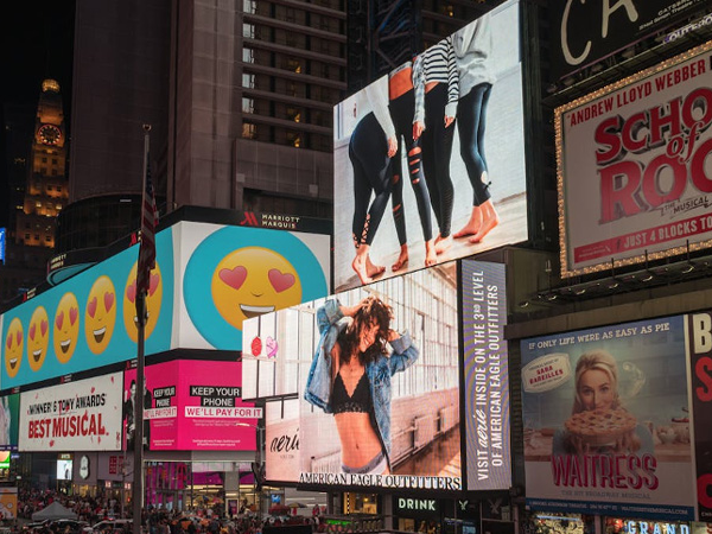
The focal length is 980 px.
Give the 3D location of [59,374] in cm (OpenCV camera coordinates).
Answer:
(-2398, 870, 7824)

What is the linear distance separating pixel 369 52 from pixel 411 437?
67.3 ft

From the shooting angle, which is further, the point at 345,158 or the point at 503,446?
the point at 345,158

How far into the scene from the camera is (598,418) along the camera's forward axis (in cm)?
2690

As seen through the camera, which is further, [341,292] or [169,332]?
[169,332]

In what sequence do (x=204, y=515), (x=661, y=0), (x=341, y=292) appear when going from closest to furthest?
(x=661, y=0)
(x=341, y=292)
(x=204, y=515)

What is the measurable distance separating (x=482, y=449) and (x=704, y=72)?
1304 cm

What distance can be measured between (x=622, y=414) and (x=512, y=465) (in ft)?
19.9

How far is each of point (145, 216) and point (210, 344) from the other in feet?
117

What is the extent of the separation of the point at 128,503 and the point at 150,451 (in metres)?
4.14

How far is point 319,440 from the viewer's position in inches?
1504

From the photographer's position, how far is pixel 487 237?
1350 inches

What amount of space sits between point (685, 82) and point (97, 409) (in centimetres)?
5235

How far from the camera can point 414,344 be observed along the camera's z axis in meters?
33.6

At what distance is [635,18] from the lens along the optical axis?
1105 inches

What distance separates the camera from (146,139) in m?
21.9

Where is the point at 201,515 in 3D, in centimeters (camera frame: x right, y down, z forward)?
(-798, 1281, 5011)

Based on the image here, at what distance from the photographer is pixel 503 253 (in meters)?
34.1

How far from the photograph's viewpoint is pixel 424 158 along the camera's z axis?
37.3m

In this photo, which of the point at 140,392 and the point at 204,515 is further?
the point at 204,515

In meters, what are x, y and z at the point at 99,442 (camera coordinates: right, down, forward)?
(-18.00, 12.27, 67.83)

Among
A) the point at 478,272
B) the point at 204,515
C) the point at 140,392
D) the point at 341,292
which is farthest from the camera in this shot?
the point at 204,515

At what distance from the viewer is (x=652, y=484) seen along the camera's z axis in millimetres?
25111
